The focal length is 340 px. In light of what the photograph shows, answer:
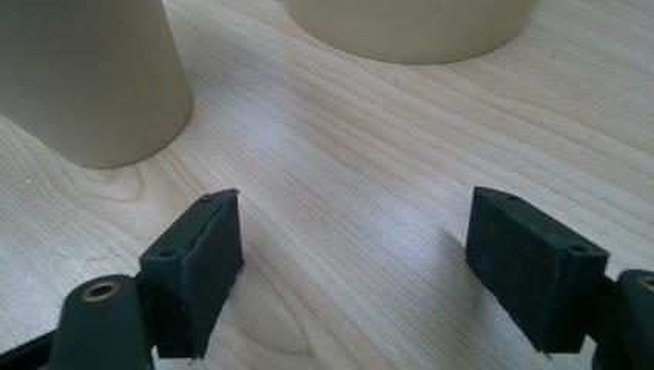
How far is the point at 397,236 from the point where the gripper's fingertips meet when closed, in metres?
0.017

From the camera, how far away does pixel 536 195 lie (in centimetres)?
11.5

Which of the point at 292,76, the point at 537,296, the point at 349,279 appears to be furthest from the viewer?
the point at 292,76

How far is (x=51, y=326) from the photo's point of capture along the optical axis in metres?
0.093

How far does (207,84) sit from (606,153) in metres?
0.159

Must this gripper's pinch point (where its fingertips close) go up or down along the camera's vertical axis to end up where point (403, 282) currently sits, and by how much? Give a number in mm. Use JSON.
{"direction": "down", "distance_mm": 21}

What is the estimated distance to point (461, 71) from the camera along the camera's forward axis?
0.476 ft

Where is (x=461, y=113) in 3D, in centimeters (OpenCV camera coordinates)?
(5.4, -2.9, 13.3)

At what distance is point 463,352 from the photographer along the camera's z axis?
0.091 metres

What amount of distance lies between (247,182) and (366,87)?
2.53 inches

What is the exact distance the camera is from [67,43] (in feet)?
0.262

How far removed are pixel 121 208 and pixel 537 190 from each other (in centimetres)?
14.3

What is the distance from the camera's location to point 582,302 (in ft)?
0.199

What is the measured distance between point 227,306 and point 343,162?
0.199 ft

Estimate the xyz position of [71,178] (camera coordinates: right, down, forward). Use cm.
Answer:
(-9.0, -0.3, 11.8)

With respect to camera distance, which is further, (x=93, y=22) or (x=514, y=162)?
(x=514, y=162)

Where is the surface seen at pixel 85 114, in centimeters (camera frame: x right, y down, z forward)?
(-7.0, -2.1, 9.7)

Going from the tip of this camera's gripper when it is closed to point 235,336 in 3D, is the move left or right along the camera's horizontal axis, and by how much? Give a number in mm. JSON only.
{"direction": "left", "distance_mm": 34}

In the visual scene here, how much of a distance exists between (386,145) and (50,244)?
0.117 metres

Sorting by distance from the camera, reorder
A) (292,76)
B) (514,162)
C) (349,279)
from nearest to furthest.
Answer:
1. (349,279)
2. (514,162)
3. (292,76)

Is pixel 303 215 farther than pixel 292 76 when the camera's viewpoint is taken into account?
No

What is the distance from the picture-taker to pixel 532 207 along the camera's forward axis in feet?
0.249

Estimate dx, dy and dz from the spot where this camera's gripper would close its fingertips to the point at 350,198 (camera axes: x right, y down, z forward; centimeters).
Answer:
(0.0, -0.4, 0.2)

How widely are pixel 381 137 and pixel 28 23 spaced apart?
0.338 ft

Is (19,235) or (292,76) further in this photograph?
(292,76)

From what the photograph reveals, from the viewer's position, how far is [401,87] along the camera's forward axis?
14.0cm

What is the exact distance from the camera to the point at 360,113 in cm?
13.3
